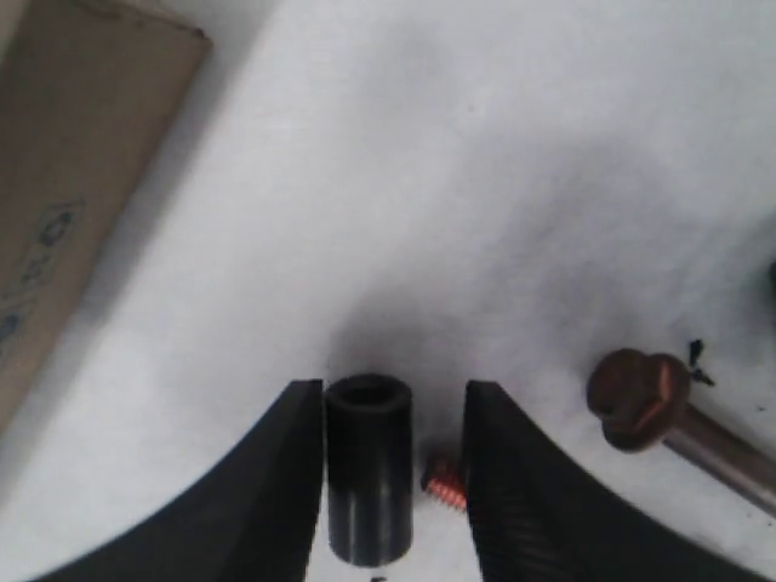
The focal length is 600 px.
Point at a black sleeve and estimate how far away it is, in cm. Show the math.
Pixel: (366, 466)
Endpoints: (326, 471), (412, 469)
Apparent size = sqrt((412 - 326)^2 + (471 - 469)^2) = 86 px
Actual size: about 1.6 cm
Depth = focal length * actual size / apparent size = 600 * 1.6 / 86 = 11.2 cm
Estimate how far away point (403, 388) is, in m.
0.116
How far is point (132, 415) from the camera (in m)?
0.132
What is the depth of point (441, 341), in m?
0.122
